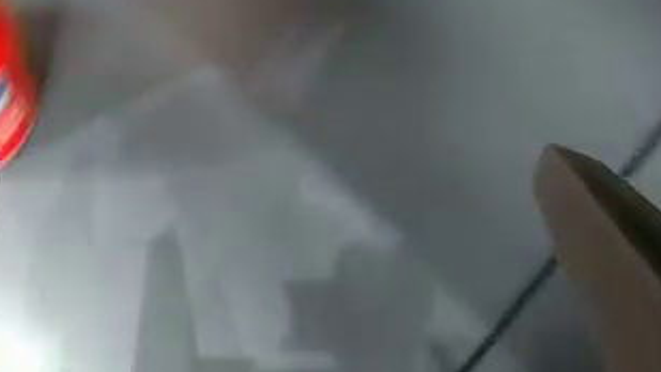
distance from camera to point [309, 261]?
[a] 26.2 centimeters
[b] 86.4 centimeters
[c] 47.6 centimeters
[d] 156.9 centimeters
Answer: [a] 26.2 centimeters
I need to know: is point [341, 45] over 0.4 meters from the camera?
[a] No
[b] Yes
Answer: [a] No
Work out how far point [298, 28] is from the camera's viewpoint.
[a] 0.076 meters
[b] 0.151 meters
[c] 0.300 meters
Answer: [c] 0.300 meters
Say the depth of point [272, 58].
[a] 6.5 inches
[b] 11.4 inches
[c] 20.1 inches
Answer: [b] 11.4 inches
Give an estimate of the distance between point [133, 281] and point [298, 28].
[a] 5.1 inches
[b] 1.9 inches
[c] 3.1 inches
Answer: [a] 5.1 inches
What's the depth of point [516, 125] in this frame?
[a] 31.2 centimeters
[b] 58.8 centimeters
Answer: [a] 31.2 centimeters
